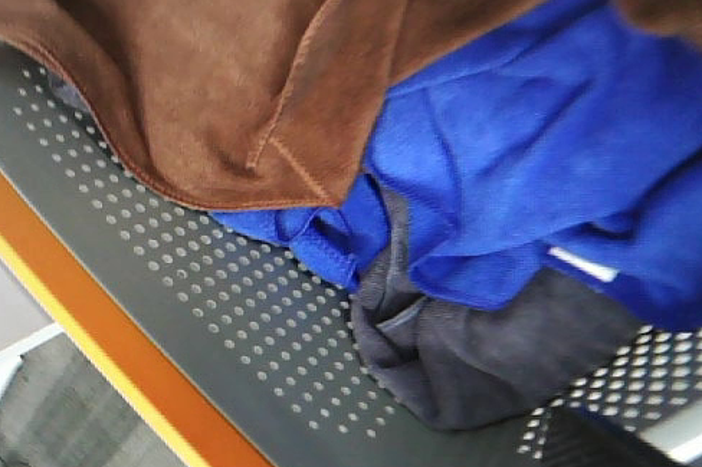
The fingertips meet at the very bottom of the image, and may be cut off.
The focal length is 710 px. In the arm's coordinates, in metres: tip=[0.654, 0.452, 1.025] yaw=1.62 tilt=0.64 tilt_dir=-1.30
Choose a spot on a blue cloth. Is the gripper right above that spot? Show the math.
Blue cloth: pixel (518, 161)
Going straight down, the gripper lands at: (573, 152)
Offset right in the image ≈ -0.019 m
Offset up in the image ≈ -0.007 m
Image right, in the arm's axes = (cos(yaw), sin(yaw)) = (cos(1.62), sin(1.62)) = (-0.049, 0.999)
Image up, in the arm's axes = (-sin(yaw), cos(yaw)) = (-0.999, -0.049)
Move = offset right · image right + offset up · image up = -0.019 · (-0.049, 0.999) + (-0.007) · (-0.999, -0.049) = (0.008, -0.019) m
Target = tip + move = (0.654, 0.452) + (0.008, -0.019) = (0.662, 0.433) m
Distance to move = √(0.008² + (-0.019)²) = 0.021 m
Lined up (within 0.02 m)? 0.021 ≥ 0.02, so no
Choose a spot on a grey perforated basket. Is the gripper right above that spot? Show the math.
Grey perforated basket: pixel (232, 321)
Going straight down, the gripper lands at: (573, 152)
Offset right in the image ≈ -0.117 m
Offset up in the image ≈ -0.090 m
Image right, in the arm's axes = (cos(yaw), sin(yaw)) = (cos(1.62), sin(1.62)) = (-0.049, 0.999)
Image up, in the arm's axes = (-sin(yaw), cos(yaw)) = (-0.999, -0.049)
Move = offset right · image right + offset up · image up = -0.117 · (-0.049, 0.999) + (-0.090) · (-0.999, -0.049) = (0.096, -0.112) m
Target = tip + move = (0.654, 0.452) + (0.096, -0.112) = (0.750, 0.340) m
Distance to move = √(0.096² + (-0.112)²) = 0.148 m
Lined up (within 0.02 m)? 0.148 ≥ 0.02, so no
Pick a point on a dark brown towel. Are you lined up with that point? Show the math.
Dark brown towel: pixel (232, 76)
Going straight down, the gripper lands at: (573, 152)
Offset right in the image ≈ -0.141 m
Offset up in the image ≈ 0.013 m
Image right, in the arm's axes = (cos(yaw), sin(yaw)) = (cos(1.62), sin(1.62)) = (-0.049, 0.999)
Image up, in the arm's axes = (-sin(yaw), cos(yaw)) = (-0.999, -0.049)
Move = offset right · image right + offset up · image up = -0.141 · (-0.049, 0.999) + 0.013 · (-0.999, -0.049) = (-0.006, -0.141) m
Target = tip + move = (0.654, 0.452) + (-0.006, -0.141) = (0.648, 0.311) m
Distance to move = √((-0.006)² + (-0.141)²) = 0.141 m
Lined up (within 0.02 m)? 0.141 ≥ 0.02, so no
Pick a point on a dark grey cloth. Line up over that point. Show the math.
Dark grey cloth: pixel (475, 364)
Going straight down, the gripper lands at: (573, 152)
Offset right in the image ≈ -0.019 m
Offset up in the image ≈ -0.103 m
Image right, in the arm's axes = (cos(yaw), sin(yaw)) = (cos(1.62), sin(1.62)) = (-0.049, 0.999)
Image up, in the arm's axes = (-sin(yaw), cos(yaw)) = (-0.999, -0.049)
Move = offset right · image right + offset up · image up = -0.019 · (-0.049, 0.999) + (-0.103) · (-0.999, -0.049) = (0.104, -0.014) m
Target = tip + move = (0.654, 0.452) + (0.104, -0.014) = (0.758, 0.438) m
Distance to move = √(0.104² + (-0.014)²) = 0.105 m
Lined up before the move (within 0.02 m)? 0.105 ≥ 0.02, so no
